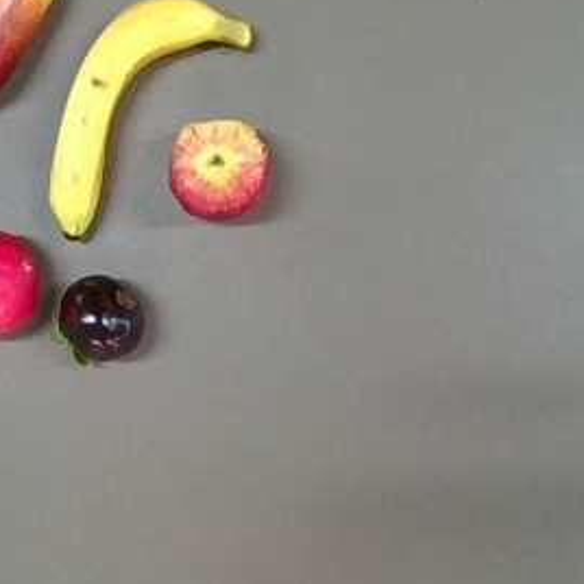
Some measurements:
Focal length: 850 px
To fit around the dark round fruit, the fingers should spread 6 cm.
